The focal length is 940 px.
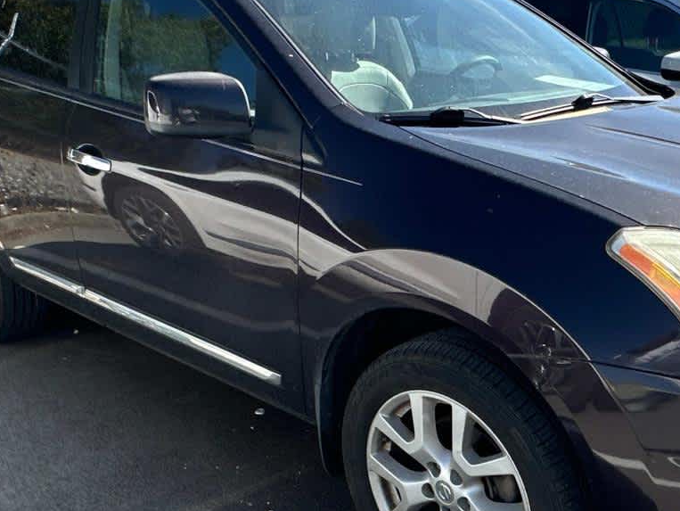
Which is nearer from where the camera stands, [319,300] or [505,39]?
[319,300]

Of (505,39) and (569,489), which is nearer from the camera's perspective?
(569,489)

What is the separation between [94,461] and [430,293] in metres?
1.73

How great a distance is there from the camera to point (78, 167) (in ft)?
11.7

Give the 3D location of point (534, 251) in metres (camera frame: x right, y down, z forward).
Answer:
(0.45, -0.01, 2.15)

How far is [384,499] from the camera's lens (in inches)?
102

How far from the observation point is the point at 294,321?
2.75 metres

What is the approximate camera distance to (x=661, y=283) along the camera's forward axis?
1.99 meters

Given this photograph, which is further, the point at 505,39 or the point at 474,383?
the point at 505,39

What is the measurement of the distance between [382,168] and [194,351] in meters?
1.08

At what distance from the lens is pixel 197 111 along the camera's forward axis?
2.74m

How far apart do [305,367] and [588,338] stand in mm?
991

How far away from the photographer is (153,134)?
3092 millimetres

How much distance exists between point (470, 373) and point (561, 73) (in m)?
1.56

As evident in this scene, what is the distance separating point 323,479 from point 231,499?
0.33 meters

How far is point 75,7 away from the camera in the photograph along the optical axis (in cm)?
377

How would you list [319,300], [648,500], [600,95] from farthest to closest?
1. [600,95]
2. [319,300]
3. [648,500]

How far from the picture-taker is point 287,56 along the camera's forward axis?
285cm

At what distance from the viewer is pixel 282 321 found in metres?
2.80

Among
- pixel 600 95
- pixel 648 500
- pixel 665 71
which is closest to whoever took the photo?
pixel 648 500

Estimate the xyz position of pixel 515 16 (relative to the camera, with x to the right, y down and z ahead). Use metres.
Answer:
(0.69, -0.94, 3.68)

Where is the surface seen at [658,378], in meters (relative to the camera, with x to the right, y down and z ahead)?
(0.68, 0.26, 1.94)

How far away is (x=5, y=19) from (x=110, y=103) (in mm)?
1089
